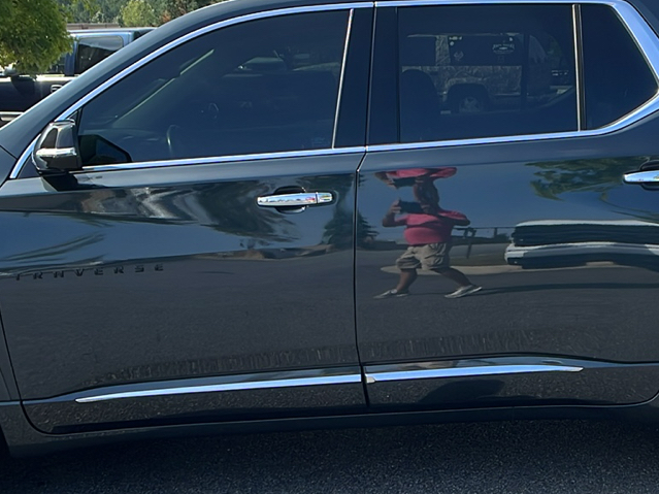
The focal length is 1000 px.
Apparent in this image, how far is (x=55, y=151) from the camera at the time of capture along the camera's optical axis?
3442mm

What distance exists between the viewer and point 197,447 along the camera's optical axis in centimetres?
439

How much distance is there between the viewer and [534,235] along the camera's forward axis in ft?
11.1

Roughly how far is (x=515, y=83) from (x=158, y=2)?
226ft

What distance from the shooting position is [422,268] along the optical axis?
3.40m

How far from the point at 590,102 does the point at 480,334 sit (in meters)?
0.91

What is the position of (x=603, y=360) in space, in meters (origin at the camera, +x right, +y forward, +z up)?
(0.98, 3.48, -0.40)

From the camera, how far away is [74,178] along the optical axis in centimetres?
353

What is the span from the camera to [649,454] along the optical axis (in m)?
4.04

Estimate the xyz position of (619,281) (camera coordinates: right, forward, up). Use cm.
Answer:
(101, 340, -12)

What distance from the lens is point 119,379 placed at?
3564 mm

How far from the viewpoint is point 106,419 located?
362 cm

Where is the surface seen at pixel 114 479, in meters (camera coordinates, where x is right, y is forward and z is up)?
(-0.85, 4.08, -0.93)

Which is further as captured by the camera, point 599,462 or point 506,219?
point 599,462

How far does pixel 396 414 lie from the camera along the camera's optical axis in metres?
3.62

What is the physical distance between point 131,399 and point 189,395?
20 cm

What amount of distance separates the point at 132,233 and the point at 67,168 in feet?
0.98

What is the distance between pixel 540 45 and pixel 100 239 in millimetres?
1680

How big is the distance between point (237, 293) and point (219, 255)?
14 cm
